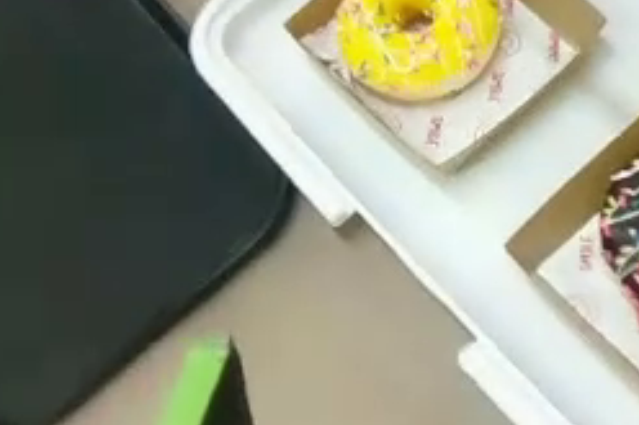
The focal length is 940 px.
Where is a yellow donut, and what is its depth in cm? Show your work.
Position in the image: (418, 21)
Opposite edges: (338, 25), (501, 25)
Apparent size = 501 - 338 = 163 px
Actual size ≈ 9.4 cm
Distance = focal length · actual size / apparent size = 940 · 9.4 / 163 = 54.2 cm
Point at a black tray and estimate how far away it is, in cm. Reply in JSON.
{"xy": [57, 189], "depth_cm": 59.3}
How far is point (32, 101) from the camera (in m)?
0.648
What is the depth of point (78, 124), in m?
0.620
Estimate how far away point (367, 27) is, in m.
0.530
